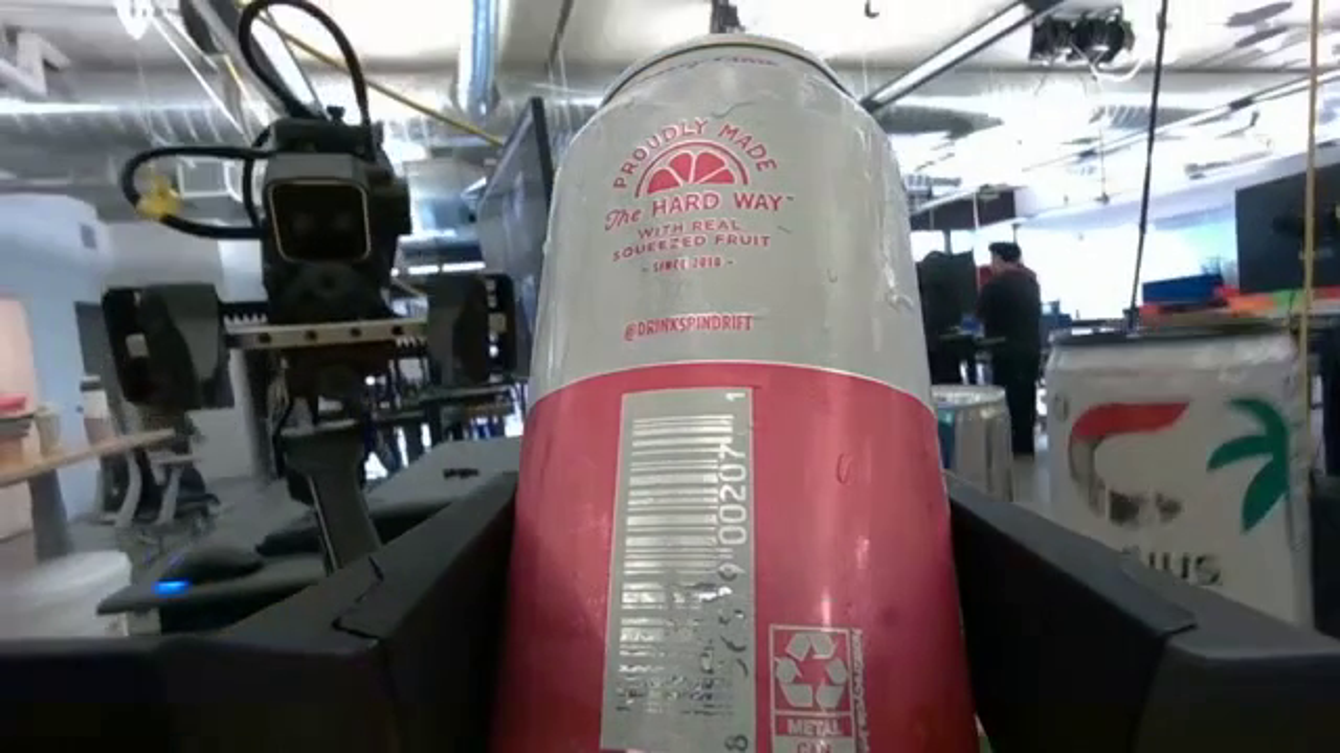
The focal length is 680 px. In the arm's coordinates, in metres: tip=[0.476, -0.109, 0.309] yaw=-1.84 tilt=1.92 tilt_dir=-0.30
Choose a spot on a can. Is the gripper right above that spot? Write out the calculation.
Can: at (733, 421)
Where the gripper would land: (730, 494)
Gap right in the image ≈ -0.001 m
Gap up in the image ≈ -0.028 m (as if seen from straight overhead; perspective puts the point's pixel above the landing spot)
Image right, in the arm's axes = (cos(yaw), sin(yaw)) = (cos(-1.84), sin(-1.84)) = (-0.266, -0.964)
Image up, in the arm's axes = (-sin(yaw), cos(yaw)) = (0.964, -0.266)
Move = gap right * image right + gap up * image up = -0.001 * (-0.266, -0.964) + (-0.028) * (0.964, -0.266) = (-0.027, 0.008) m
New position = tip + move = (0.476, -0.109) + (-0.027, 0.008) = (0.449, -0.101) m
Distance to move = sqrt((-0.027)^2 + 0.008^2) = 0.028 m
Lined up (within 0.02 m)? 0.028 >= 0.02, so no
